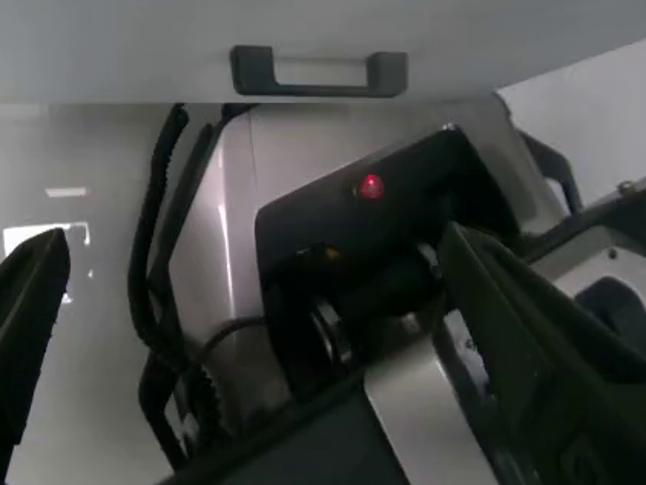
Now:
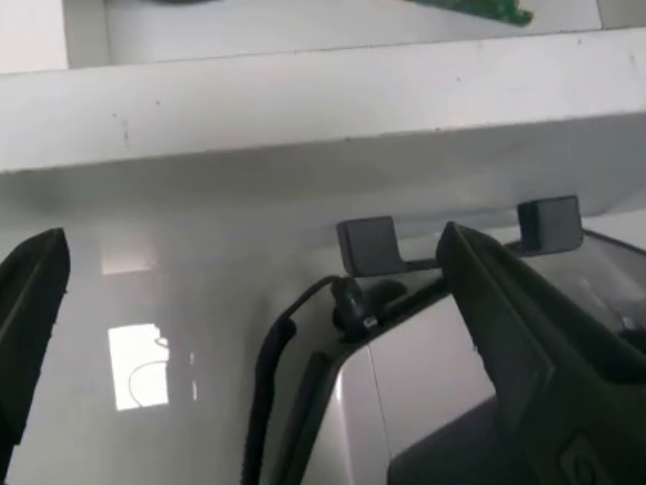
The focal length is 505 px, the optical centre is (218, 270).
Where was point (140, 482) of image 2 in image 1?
hidden
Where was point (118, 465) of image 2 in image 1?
hidden
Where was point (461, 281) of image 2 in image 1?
on the gripper
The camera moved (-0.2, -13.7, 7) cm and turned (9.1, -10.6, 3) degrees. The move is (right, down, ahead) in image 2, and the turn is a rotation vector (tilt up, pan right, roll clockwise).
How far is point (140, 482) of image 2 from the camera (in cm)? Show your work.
Match in image 1: hidden, so can't triangulate
Depth: about 60.1 cm
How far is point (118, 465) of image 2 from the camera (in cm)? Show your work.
Match in image 1: hidden, so can't triangulate
Depth: about 60.4 cm
